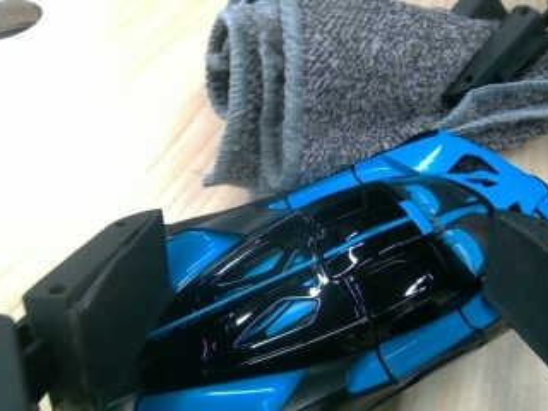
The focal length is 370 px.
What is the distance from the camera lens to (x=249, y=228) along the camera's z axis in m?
0.106

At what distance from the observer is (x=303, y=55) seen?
0.110 meters

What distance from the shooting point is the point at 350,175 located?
0.120 meters

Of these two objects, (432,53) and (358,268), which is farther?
(432,53)

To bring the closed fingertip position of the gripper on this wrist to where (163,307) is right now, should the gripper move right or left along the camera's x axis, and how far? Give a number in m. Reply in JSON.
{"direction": "left", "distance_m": 0.039}

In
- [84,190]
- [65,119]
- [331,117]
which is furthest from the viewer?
[65,119]

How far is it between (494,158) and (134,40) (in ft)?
0.650

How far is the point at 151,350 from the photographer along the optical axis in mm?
78

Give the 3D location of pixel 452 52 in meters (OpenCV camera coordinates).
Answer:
(0.066, -0.056, 0.133)

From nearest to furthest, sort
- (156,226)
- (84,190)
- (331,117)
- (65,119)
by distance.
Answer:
(156,226), (331,117), (84,190), (65,119)

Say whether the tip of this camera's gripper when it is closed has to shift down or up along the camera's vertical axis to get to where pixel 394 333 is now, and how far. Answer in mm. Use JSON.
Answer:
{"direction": "down", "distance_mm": 24}

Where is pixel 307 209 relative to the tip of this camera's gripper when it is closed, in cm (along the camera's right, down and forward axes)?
(-0.5, -0.6, -0.5)

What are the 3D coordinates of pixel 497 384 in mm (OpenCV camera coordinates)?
(66, 53, 106)

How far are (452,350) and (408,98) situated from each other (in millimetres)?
85

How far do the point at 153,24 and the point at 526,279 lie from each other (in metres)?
0.233

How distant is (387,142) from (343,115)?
0.075ft

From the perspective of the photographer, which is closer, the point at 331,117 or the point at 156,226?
the point at 156,226

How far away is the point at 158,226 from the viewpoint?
8.3 centimetres

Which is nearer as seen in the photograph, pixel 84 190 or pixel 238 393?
pixel 238 393

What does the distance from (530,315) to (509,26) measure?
0.348 feet

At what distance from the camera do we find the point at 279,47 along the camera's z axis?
4.31 inches

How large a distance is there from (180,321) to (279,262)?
0.094 ft

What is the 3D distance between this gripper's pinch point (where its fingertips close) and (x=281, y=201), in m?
0.015

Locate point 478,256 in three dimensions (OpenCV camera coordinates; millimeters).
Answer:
(55, 14, 97)

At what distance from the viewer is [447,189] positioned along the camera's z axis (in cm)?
11.2

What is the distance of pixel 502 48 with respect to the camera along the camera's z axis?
0.127 m

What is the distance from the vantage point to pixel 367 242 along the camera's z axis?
0.318ft
